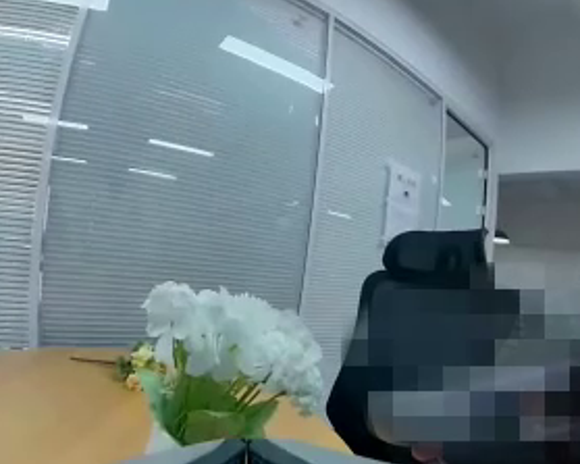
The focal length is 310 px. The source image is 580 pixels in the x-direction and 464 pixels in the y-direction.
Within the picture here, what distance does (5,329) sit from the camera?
2.367 ft

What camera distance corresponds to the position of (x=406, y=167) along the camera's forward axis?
1931mm

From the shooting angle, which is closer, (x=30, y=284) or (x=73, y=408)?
(x=73, y=408)

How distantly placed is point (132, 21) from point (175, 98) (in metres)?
0.35

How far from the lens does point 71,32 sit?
0.88m

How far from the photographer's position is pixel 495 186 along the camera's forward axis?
283.7cm

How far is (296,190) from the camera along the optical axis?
1.43 m

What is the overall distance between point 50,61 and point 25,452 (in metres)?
1.15

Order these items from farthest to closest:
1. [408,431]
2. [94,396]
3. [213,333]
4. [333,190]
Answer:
[333,190] > [94,396] > [213,333] > [408,431]

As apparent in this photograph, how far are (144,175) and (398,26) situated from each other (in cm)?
197.5

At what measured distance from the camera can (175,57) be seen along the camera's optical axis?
111.3cm

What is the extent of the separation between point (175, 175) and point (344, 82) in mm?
1055

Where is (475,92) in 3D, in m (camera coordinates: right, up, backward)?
(1.668, 1.288, -2.648)

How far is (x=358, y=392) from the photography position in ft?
2.96

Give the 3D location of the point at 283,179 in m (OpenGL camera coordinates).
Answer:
(-0.025, 0.228, -1.389)

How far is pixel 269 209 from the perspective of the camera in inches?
52.85

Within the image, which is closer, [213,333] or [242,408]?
[213,333]

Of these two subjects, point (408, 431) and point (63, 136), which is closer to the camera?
point (408, 431)

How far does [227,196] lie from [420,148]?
4.703ft

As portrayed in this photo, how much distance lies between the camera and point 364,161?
1.71 metres

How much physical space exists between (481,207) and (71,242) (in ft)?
10.14

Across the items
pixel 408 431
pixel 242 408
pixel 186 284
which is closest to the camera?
pixel 408 431

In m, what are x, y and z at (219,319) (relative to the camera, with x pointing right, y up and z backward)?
(-0.041, -0.051, -0.174)
